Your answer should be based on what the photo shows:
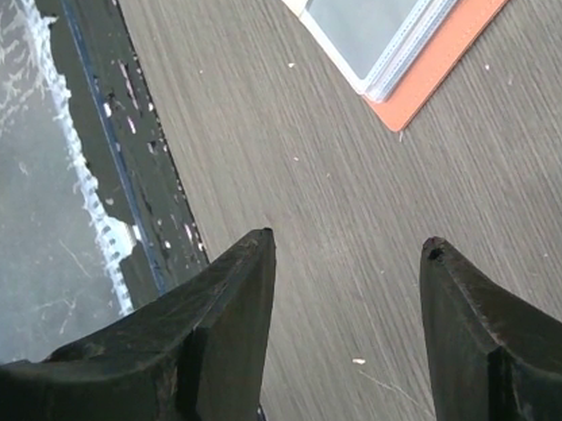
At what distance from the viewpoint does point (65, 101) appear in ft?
1.605

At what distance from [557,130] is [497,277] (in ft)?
0.220

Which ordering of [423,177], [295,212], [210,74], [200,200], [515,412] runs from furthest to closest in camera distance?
[200,200], [210,74], [295,212], [423,177], [515,412]

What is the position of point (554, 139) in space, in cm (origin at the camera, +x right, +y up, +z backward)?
(10.4, 2.7, -21.0)

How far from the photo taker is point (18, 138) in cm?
57.0

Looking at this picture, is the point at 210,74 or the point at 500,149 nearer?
the point at 500,149

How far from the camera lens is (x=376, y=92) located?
0.252m

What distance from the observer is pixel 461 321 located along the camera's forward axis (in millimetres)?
89

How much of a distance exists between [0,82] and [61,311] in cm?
22.1

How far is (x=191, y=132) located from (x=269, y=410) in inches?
7.10

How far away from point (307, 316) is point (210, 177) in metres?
0.108

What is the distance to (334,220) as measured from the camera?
0.990 ft

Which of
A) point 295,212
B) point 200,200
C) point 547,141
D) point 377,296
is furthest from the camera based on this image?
point 200,200

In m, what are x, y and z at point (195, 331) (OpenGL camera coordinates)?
(-0.012, -0.017, -0.088)

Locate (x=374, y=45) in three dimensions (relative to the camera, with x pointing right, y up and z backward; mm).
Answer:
(41, 71, -246)

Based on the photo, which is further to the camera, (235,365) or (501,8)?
(501,8)

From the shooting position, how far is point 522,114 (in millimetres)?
217

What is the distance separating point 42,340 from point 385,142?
0.470 metres

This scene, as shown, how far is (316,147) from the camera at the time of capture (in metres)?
0.302

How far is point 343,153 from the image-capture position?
0.949 ft

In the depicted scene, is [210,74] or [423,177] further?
[210,74]

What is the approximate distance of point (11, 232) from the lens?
2.038 feet

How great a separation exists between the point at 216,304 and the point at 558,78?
167 mm
